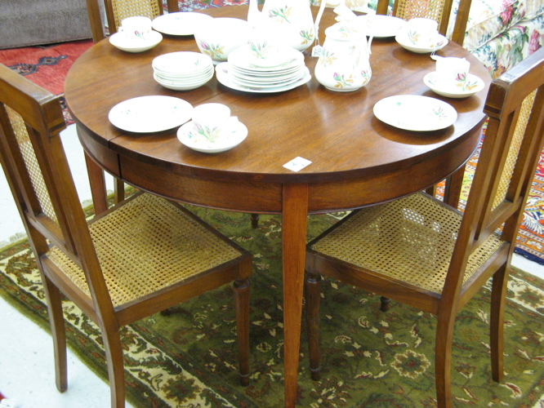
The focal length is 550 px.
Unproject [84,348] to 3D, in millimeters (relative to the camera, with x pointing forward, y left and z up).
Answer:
(1704, 582, -447)

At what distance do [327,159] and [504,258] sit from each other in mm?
604

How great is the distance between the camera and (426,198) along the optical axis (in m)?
1.58

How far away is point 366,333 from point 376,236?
0.45 meters

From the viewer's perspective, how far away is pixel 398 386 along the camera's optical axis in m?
1.58

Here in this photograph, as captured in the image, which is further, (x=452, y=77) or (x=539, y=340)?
(x=539, y=340)

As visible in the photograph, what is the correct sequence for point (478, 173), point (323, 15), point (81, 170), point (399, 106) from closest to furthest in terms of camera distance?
1. point (478, 173)
2. point (399, 106)
3. point (323, 15)
4. point (81, 170)

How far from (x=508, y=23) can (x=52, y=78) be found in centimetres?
263

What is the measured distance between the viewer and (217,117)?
1.15 metres

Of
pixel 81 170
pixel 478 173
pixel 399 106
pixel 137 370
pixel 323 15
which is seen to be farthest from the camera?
pixel 81 170

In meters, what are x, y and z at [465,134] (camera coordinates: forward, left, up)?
(1.23, -0.44, 0.16)

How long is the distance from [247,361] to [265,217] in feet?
2.79

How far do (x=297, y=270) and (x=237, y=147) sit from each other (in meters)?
0.32

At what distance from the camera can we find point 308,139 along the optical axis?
4.02 feet

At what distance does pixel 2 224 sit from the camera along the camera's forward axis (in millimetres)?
2215

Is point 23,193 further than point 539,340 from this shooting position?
No

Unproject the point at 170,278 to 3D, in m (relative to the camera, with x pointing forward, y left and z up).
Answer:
(1.32, 0.24, -0.18)

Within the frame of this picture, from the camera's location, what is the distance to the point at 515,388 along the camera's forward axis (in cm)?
158

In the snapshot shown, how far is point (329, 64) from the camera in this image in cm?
136

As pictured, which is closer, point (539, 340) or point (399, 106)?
point (399, 106)

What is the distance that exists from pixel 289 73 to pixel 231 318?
0.84 meters

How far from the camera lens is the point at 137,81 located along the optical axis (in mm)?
1481

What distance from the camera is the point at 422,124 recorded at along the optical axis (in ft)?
4.09
